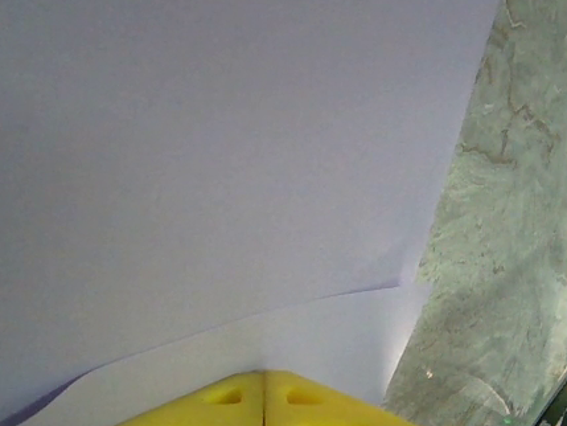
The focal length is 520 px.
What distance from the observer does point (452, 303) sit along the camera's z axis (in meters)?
0.163

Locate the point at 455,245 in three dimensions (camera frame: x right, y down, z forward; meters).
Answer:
(0.049, 0.009, 0.150)

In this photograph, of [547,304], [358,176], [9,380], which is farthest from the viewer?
[547,304]

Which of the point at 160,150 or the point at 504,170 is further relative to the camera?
the point at 504,170

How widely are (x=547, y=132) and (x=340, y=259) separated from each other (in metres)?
0.123

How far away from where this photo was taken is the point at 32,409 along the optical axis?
0.060 meters

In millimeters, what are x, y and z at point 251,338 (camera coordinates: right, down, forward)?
(-6, 21, 89)

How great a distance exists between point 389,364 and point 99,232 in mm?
98

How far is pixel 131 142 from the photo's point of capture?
6.0cm

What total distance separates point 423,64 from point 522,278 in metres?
0.145

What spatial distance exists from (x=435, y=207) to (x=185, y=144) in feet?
0.273

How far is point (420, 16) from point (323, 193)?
41mm

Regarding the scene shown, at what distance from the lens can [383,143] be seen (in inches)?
4.12

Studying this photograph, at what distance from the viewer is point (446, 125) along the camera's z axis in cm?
12.4

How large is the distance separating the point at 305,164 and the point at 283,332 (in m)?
0.032

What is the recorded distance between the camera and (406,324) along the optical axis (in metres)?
0.138

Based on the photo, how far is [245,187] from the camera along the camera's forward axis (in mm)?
78

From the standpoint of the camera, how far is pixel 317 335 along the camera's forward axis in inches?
4.16

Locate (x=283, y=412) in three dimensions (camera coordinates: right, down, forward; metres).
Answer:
(0.000, 0.028, 0.074)

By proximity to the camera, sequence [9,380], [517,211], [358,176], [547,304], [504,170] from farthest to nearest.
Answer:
1. [547,304]
2. [517,211]
3. [504,170]
4. [358,176]
5. [9,380]

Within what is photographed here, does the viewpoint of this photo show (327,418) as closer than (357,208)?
Yes

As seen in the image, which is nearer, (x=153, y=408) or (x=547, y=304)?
(x=153, y=408)

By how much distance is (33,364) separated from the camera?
0.059 metres
